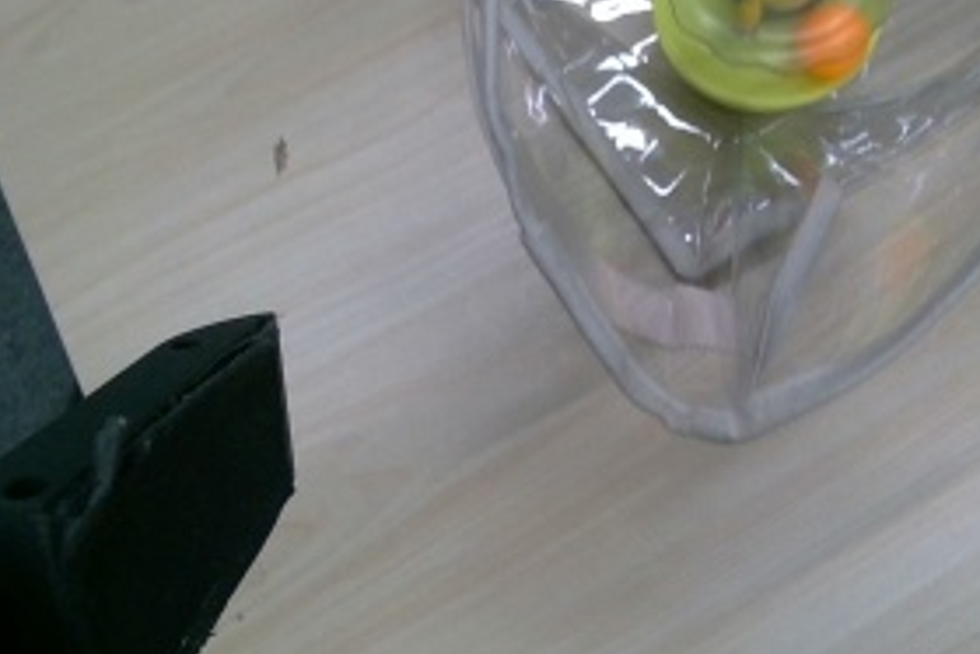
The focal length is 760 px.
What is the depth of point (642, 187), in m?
0.31
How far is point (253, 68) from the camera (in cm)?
33.2
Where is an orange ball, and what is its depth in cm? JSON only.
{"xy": [831, 40], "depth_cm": 27.0}
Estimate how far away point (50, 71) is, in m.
0.34
